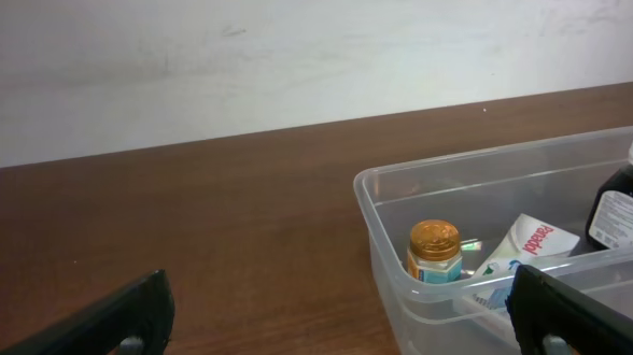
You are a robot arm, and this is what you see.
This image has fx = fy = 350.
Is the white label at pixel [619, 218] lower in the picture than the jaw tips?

No.

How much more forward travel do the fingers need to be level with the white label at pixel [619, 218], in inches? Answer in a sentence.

Looking down the gripper's axis, the fingertips are behind the white label at pixel [619, 218] by 6.9 inches.

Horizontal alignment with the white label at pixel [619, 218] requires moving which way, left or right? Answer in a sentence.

The white label at pixel [619, 218] is positioned to the gripper's right.

